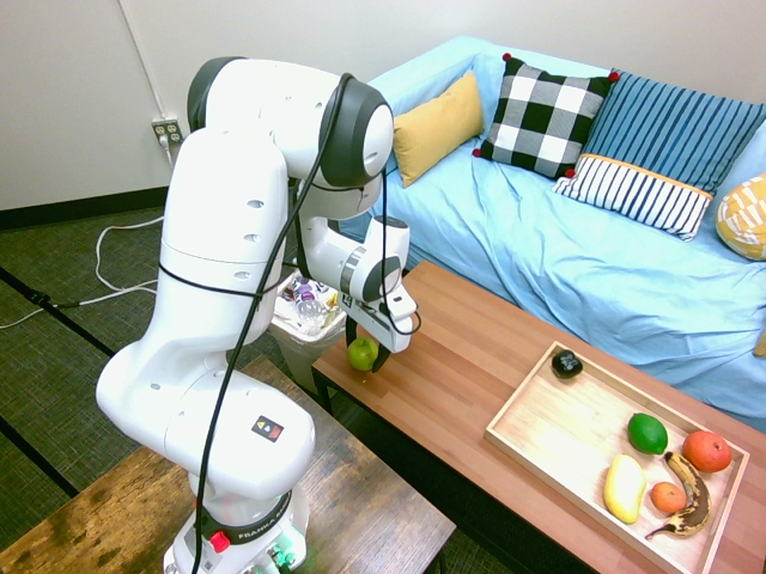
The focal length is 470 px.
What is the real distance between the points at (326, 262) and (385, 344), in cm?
24.7
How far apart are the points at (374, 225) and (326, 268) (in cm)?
12.4
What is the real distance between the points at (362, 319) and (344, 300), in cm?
6.6
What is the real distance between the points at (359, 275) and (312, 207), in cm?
16.3
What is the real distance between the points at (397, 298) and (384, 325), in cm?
6.7
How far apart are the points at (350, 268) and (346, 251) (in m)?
0.033
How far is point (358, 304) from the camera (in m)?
1.015
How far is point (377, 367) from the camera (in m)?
1.041
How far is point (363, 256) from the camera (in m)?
0.828
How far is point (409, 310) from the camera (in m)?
0.939
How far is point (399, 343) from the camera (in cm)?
95.0
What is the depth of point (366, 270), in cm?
81.7
